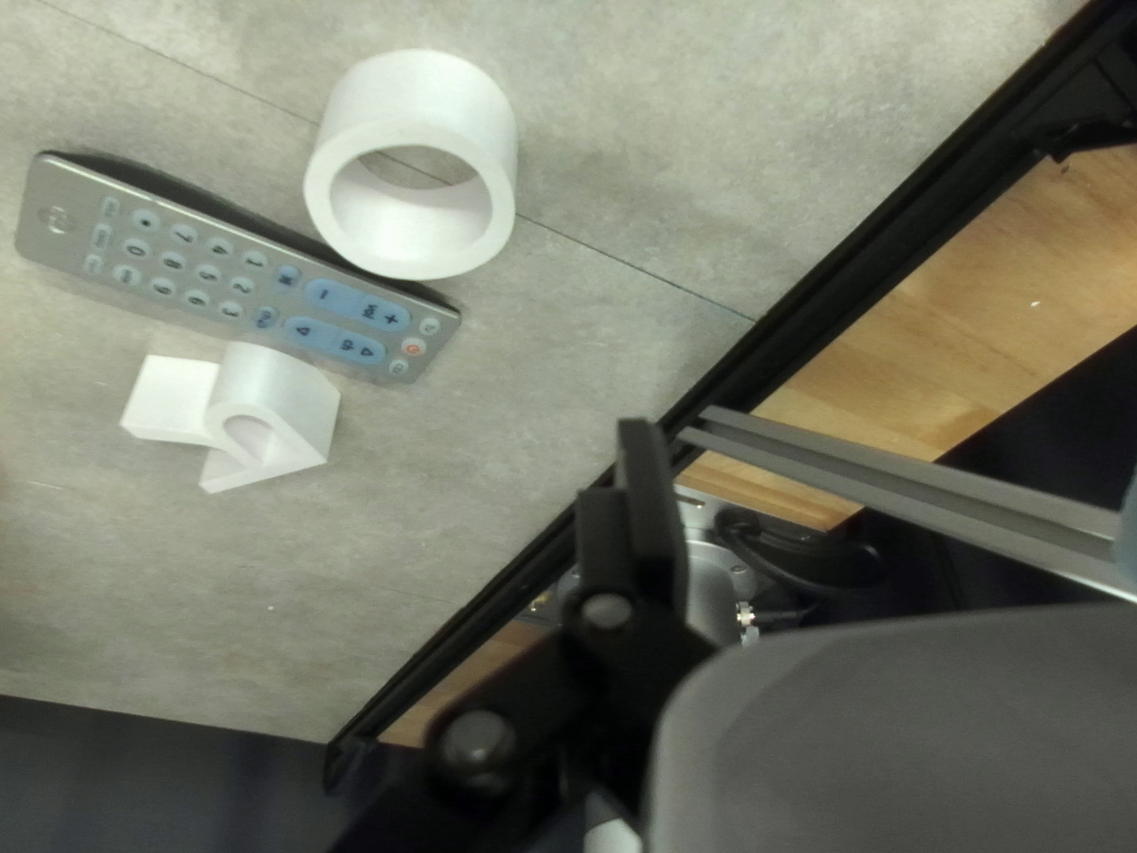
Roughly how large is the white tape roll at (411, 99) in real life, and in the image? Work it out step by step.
Physical size ~ 7.2 cm
Edges: (405, 278), (416, 49)
Size in the image = sqrt((416 - 405)**2 + (278 - 49)**2) = 229 px
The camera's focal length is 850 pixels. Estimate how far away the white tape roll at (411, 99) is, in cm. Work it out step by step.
Depth = focal length * physical size / size in the image = 850 * 7.2 / 229 = 26.7 cm
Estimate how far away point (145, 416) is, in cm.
35.8
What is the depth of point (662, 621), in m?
0.108
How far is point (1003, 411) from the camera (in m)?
0.425
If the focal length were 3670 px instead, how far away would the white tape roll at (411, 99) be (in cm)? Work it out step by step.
Depth = focal length * physical size / size in the image = 3670 * 7.2 / 229 = 115.4 cm
